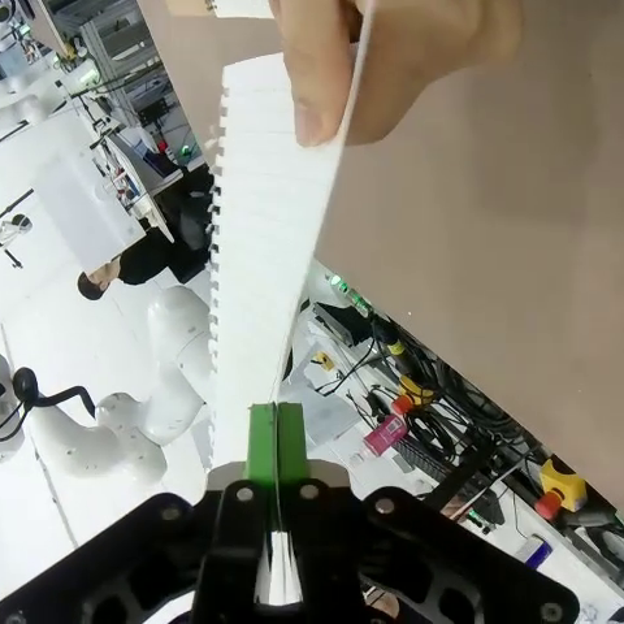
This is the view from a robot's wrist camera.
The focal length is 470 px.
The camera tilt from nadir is 77 degrees.
